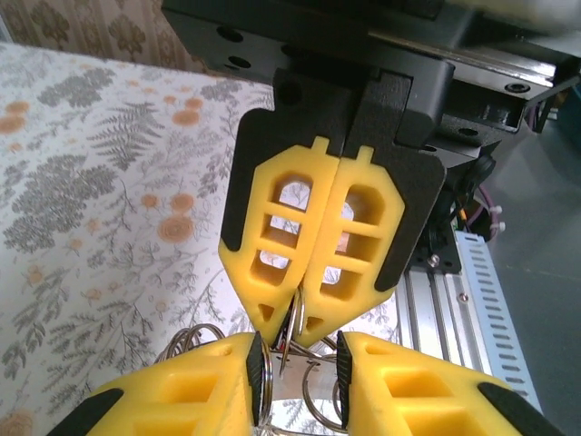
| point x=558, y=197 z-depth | 20.8 inches |
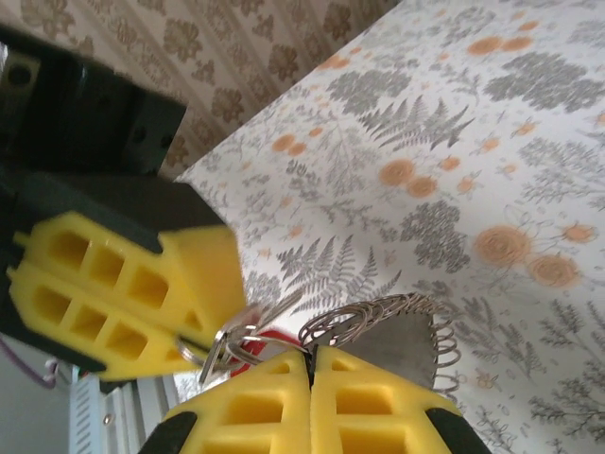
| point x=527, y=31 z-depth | 18.3 inches |
